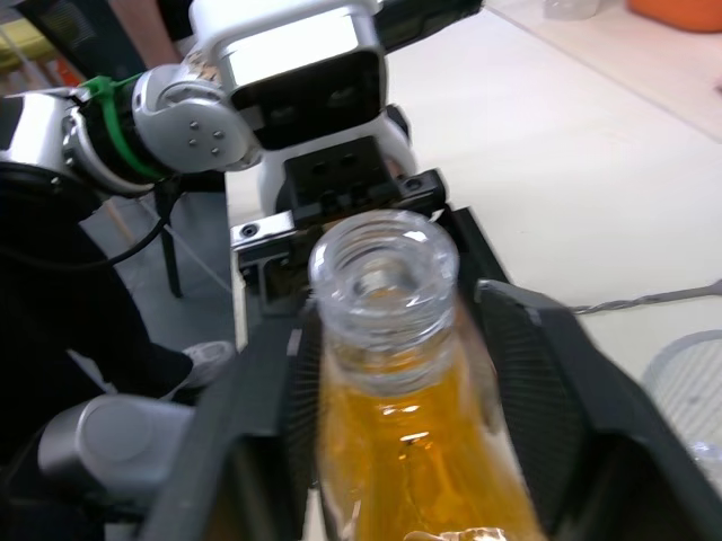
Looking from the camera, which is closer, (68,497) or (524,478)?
(524,478)

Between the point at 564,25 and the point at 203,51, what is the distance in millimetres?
612

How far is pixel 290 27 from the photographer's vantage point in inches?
4.03

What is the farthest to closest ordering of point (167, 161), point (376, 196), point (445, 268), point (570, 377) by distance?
point (167, 161) → point (376, 196) → point (445, 268) → point (570, 377)

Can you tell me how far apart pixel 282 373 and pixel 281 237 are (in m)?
0.08

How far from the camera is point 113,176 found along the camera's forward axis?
0.25 m

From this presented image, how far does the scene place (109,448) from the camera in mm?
356

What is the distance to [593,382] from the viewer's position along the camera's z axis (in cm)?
6.1

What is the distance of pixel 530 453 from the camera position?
72 millimetres

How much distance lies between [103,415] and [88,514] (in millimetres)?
75

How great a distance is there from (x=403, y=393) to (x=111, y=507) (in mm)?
369

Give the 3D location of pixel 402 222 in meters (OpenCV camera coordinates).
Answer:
(0.009, -0.009, 0.094)

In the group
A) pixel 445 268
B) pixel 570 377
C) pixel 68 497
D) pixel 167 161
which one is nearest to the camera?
pixel 570 377

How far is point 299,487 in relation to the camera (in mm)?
65

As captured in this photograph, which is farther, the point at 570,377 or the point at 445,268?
the point at 445,268

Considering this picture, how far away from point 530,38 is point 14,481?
687mm

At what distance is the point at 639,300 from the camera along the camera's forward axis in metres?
0.26

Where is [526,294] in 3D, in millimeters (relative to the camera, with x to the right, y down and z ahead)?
(30, 5, 81)

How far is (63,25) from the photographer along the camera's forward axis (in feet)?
2.85

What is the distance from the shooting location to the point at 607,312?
0.26 m

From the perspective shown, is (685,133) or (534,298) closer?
(534,298)

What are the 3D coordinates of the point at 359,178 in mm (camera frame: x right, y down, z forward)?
(-1, -29, 147)

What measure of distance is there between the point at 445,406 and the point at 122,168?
23.4 cm
